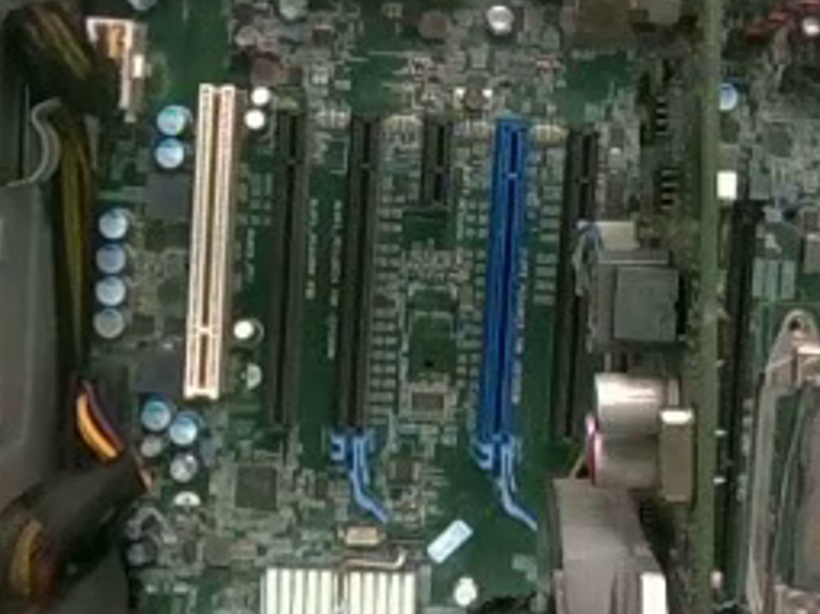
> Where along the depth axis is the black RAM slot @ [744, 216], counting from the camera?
36.4 centimetres
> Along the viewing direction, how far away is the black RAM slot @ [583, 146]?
36.2 centimetres
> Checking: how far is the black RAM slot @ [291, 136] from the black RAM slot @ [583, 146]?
8.2 centimetres
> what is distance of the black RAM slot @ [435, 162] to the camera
35.8 centimetres
